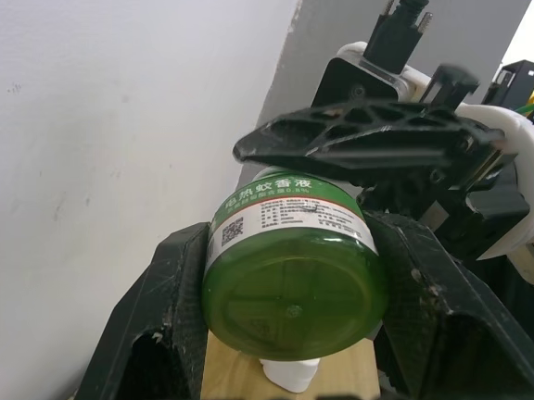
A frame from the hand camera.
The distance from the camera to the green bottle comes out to 7.5 cm.
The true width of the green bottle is 3.8 cm.
